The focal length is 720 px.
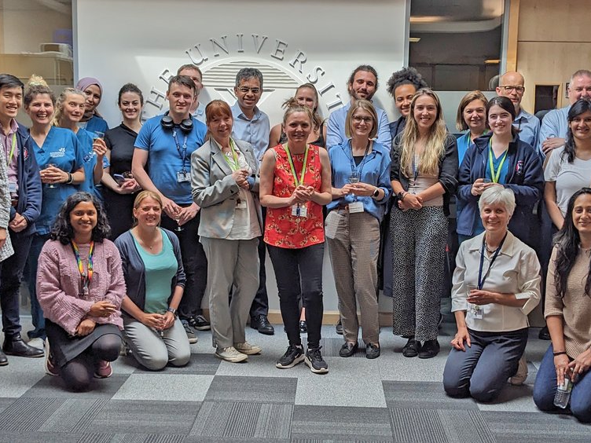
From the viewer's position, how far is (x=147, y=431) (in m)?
3.10

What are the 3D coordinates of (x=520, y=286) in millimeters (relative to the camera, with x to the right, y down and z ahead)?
(1127, 325, 3625)

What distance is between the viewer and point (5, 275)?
4.13m

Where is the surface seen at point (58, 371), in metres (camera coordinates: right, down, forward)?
(-1.23, 0.78, 3.75)

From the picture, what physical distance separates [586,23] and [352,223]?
246 cm

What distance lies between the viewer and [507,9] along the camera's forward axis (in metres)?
5.15

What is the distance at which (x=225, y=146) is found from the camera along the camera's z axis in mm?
4121

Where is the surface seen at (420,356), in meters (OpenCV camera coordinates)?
(0.74, 0.81, 4.30)

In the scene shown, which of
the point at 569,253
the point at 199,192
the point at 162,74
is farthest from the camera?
the point at 162,74

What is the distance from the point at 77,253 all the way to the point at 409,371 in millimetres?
1906

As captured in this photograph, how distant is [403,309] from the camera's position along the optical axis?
4.38 metres

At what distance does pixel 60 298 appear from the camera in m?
3.63

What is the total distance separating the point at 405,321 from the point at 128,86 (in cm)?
233

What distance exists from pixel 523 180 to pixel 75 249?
2.52 meters

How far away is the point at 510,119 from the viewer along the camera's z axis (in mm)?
4180

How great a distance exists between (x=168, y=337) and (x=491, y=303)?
178cm

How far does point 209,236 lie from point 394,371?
1279 mm

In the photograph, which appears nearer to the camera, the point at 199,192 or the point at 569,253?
the point at 569,253

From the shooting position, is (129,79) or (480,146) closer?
(480,146)

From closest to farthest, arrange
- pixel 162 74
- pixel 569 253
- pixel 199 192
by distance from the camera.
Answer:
1. pixel 569 253
2. pixel 199 192
3. pixel 162 74

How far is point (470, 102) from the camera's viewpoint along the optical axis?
14.4 feet

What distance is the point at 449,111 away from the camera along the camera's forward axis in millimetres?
5163

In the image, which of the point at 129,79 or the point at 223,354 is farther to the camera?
the point at 129,79
